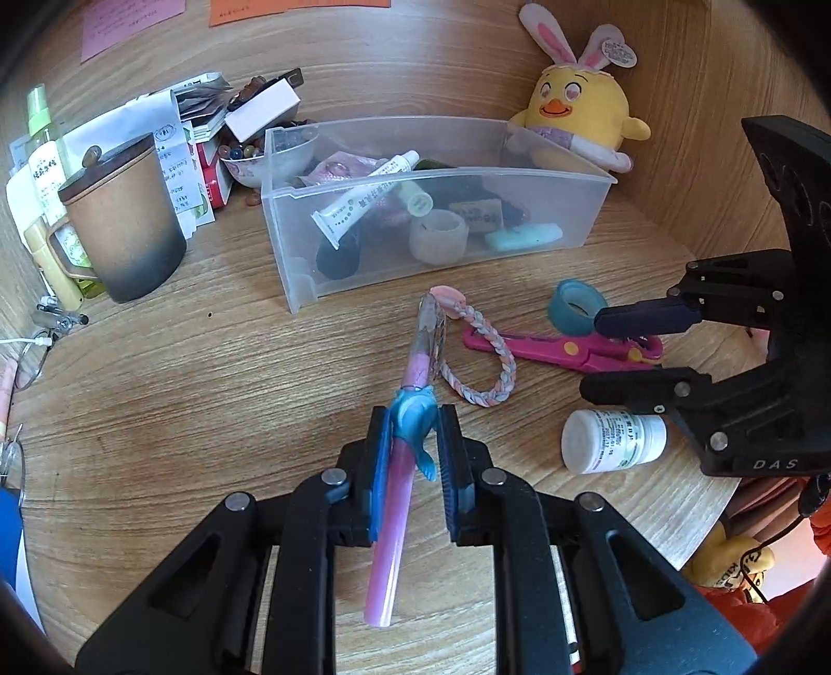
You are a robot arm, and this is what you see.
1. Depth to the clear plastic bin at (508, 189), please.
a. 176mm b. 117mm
a
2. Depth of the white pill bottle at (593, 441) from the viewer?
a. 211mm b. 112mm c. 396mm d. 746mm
b
